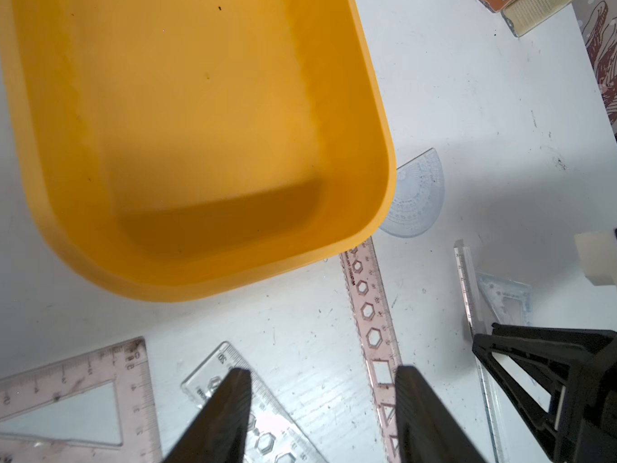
### Could you tell me the side and height adjustment to line the gripper up with the storage box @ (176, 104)? Roughly is fine.
93 mm to the left, 55 mm up

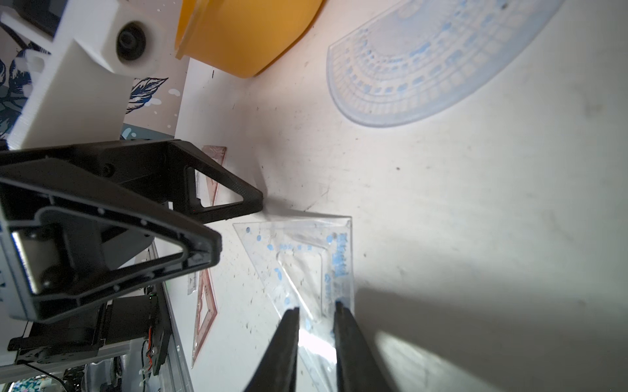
### Could you tell me the side and height adjustment to line the gripper up with the set square @ (340, 268)? Roughly is fine.
12 mm to the right, 12 mm up

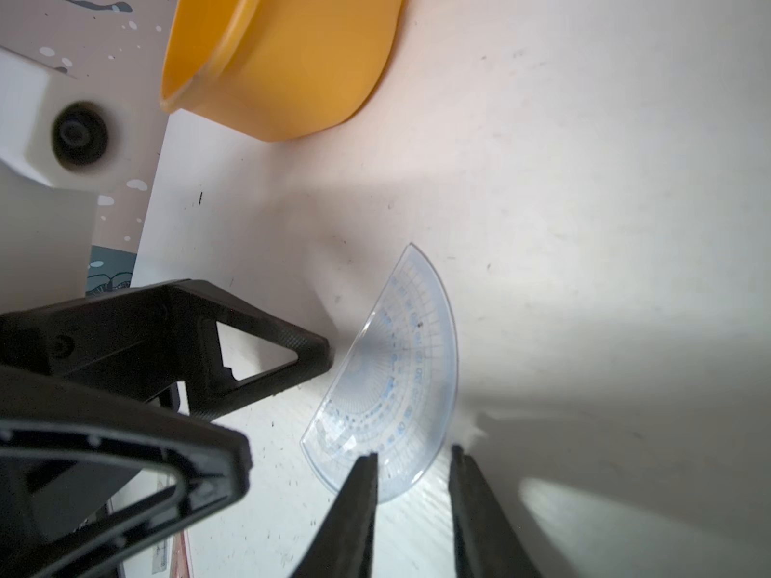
### Could you tell me the side and height adjustment to line the gripper up with the yellow storage box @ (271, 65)? Roughly is fine.
56 mm to the left, 103 mm up

